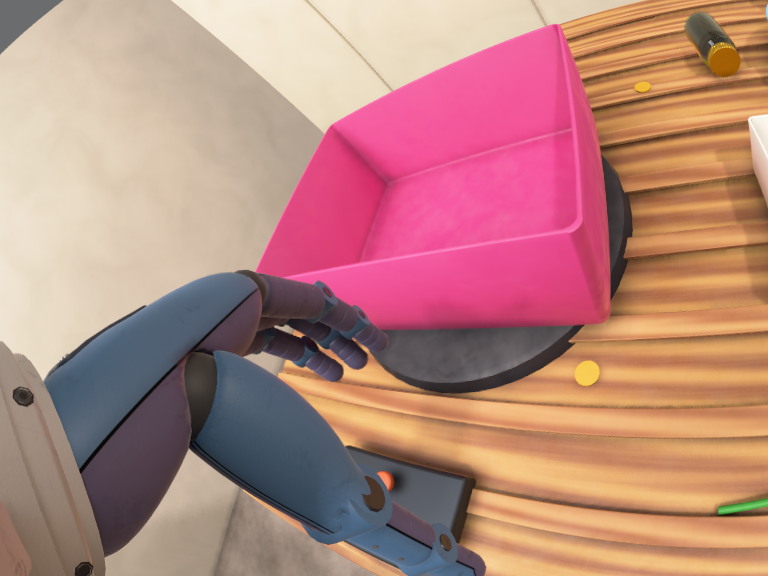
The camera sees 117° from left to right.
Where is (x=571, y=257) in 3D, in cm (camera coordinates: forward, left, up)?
(31.7, -17.3, 2.8)

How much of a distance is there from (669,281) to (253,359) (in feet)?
6.959

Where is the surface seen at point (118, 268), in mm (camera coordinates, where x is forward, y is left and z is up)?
(1574, 1341, 98)

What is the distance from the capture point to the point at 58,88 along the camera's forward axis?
4.140ft

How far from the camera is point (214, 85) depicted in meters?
1.998

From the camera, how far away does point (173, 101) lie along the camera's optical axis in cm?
179.7

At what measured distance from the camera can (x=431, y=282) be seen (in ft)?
1.459

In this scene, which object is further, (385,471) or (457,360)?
(457,360)

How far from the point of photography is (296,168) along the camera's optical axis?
8.095ft

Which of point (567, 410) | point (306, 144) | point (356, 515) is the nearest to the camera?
point (356, 515)

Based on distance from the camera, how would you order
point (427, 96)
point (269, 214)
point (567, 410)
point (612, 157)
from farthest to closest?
1. point (269, 214)
2. point (427, 96)
3. point (612, 157)
4. point (567, 410)

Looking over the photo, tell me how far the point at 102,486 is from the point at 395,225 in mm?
797

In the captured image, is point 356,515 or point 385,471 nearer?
point 356,515

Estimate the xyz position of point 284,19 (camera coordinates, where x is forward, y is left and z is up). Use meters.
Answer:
(1.384, 0.457, 1.234)

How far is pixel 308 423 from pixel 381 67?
1.799 m

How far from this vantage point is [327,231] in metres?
0.778

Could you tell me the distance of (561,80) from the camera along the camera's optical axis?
53.6cm

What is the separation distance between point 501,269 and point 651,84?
0.634 m

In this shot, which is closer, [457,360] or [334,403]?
[457,360]

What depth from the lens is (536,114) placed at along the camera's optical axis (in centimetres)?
61.8

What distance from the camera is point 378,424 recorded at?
2.063 feet

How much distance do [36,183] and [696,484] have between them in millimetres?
2376

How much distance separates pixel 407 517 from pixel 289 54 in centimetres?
196.9
